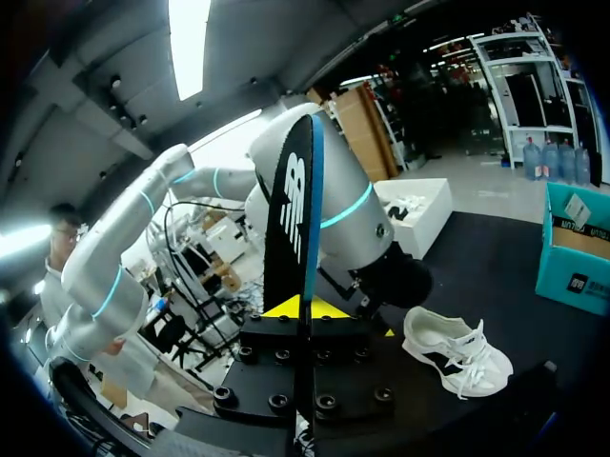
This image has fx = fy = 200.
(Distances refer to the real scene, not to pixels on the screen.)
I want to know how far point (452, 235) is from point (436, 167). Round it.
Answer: Measured point to point, point (452, 235) and point (436, 167) are 10 feet apart.
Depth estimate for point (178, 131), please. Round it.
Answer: Point (178, 131) is at a depth of 12 feet.
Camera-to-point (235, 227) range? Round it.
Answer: Point (235, 227) appears at a camera distance of 12 feet.
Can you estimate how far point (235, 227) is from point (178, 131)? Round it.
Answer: The distance of point (178, 131) from point (235, 227) is about 9 feet.
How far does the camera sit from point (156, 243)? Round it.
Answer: Along the camera's viewing axis, point (156, 243) is 5 feet out.
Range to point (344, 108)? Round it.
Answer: The camera is separated from point (344, 108) by 11 feet.
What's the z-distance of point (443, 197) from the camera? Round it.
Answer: The distance from the camera to point (443, 197) comes out to 2 feet.
